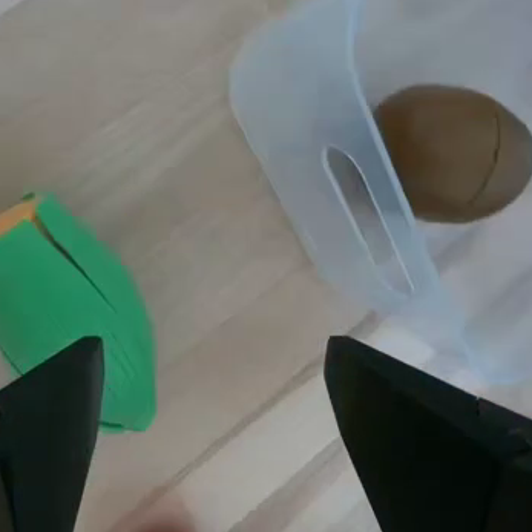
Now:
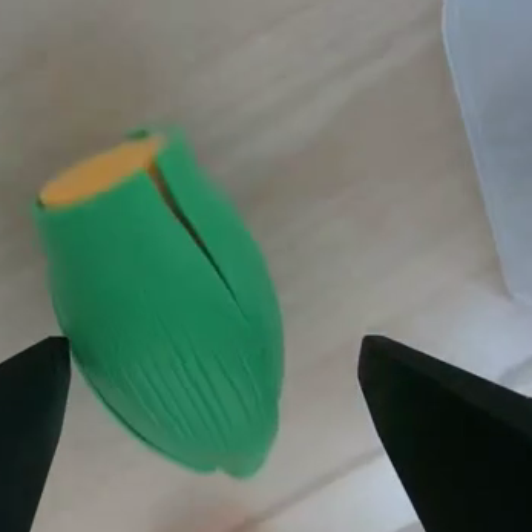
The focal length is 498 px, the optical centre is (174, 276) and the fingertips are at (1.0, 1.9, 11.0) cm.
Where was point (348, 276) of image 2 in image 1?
[200, 282]
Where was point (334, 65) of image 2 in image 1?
[162, 138]
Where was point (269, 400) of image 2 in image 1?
[147, 377]
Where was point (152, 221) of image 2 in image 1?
[40, 249]
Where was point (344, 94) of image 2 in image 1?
[172, 157]
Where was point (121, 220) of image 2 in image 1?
[19, 255]
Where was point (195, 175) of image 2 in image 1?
[71, 220]
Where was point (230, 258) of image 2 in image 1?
[100, 275]
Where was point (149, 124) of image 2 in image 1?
[37, 190]
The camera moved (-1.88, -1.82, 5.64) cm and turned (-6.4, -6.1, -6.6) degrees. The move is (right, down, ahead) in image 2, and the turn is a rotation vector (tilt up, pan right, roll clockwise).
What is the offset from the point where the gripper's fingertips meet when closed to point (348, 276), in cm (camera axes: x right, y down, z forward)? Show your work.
Same point in image 1: (200, 282)
Lens distortion: small
With the camera's turn undone = (200, 282) rotated by (6.4, 6.1, 6.6) degrees = (256, 232)
Disparity in x = 256 − 348 = -92 px
Pixels from centre = 256 − 174 = 82 px
Depth = (focal length × move right − pixels from centre × move ahead) ÷ disparity = (498 × (-1.88) − 82 × 5.64) ÷ (-92) = (-936.24 − 462.48) ÷ (-92) = -1398.72 ÷ (-92) = 15.2 cm
Right of the camera = (x − centre x) × depth ÷ focal length = (348 − 174) × 15.2 ÷ 498 = 5.3 cm
Down from the camera = (y − centre y) × depth ÷ focal length = (276 − 276) × 15.2 ÷ 498 = 0.0 cm
Offset = (right, down, depth) − fingertips = (5.3, 0.0, 15.2) − (1.0, 1.9, 11.0) = (4.3, -1.9, 4.2) cm
If I closed now, would that point be between the fingertips? no
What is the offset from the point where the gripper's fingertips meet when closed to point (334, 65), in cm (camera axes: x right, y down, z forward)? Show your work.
Same point in image 1: (162, 138)
Lens distortion: small
With the camera's turn undone = (162, 138) rotated by (6.4, 6.1, 6.6) degrees = (236, 78)
Disparity in x = 236 − 334 = -98 px
Pixels from centre = 236 − 174 = 62 px
Depth = (focal length × move right − pixels from centre × move ahead) ÷ disparity = (498 × (-1.88) − 62 × 5.64) ÷ (-98) = (-936.24 − 349.68) ÷ (-98) = -1285.92 ÷ (-98) = 13.1 cm
Right of the camera = (x − centre x) × depth ÷ focal length = (334 − 174) × 13.1 ÷ 498 = 4.2 cm
Down from the camera = (y − centre y) × depth ÷ focal length = (65 − 276) × 13.1 ÷ 498 = -5.6 cm
Offset = (right, down, depth) − fingertips = (4.2, -5.6, 13.1) − (1.0, 1.9, 11.0) = (3.2, -7.5, 2.1) cm
If I closed now, would that point be between the fingertips? no
